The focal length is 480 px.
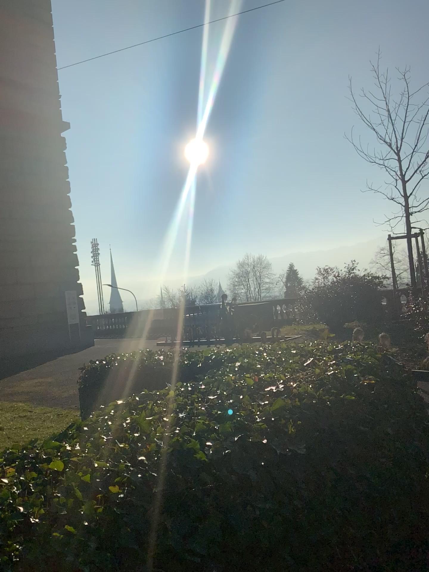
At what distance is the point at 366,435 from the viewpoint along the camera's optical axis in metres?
2.16

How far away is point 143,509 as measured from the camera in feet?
4.01

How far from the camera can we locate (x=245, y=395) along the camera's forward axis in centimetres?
205

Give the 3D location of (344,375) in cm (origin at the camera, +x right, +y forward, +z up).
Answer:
(69, 252, -51)

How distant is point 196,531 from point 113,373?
136 inches

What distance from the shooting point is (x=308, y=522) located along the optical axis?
5.37 ft

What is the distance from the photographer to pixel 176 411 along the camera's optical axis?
1.91 meters

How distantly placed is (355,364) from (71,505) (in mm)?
1994

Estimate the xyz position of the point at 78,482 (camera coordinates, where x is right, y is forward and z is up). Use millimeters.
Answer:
(-357, 1253, -535)

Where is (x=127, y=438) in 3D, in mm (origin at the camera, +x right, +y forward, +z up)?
(-297, 1636, -545)

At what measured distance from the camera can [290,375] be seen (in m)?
2.38

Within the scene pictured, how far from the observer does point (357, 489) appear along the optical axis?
187 cm

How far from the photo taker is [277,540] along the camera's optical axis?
57.2 inches

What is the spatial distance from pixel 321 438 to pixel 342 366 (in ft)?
2.63

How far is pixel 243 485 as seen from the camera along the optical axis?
149cm
